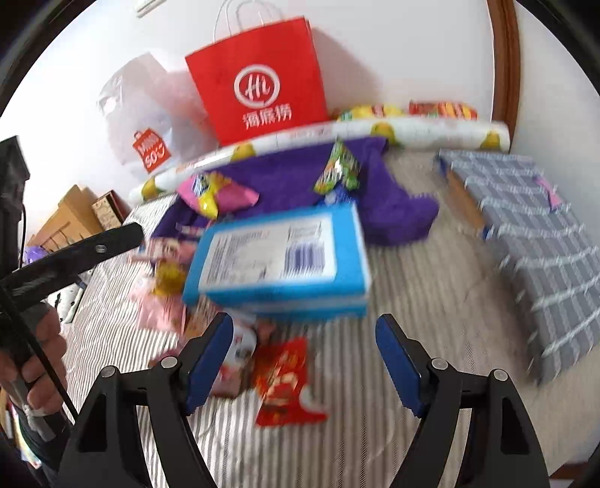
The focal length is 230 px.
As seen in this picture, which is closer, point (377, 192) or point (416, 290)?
point (416, 290)

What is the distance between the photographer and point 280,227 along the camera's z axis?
0.661 ft

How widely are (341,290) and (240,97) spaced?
39.3cm

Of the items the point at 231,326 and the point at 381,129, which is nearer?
the point at 231,326

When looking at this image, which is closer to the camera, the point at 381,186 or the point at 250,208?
the point at 381,186

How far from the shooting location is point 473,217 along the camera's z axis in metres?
0.229

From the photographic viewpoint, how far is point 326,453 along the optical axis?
0.126 meters

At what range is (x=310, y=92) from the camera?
0.337 meters

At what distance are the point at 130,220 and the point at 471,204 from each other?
667 mm

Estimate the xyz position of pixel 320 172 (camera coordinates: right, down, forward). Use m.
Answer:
(0.025, -0.133, 0.351)

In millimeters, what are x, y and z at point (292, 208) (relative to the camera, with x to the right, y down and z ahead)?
(-17, -64, 307)

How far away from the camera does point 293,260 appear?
0.176 metres

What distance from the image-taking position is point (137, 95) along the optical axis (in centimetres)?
27.3

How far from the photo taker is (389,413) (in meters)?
0.137

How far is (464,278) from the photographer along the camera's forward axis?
0.633 ft

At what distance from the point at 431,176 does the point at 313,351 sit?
0.308 metres

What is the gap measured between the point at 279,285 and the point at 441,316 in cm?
14.6
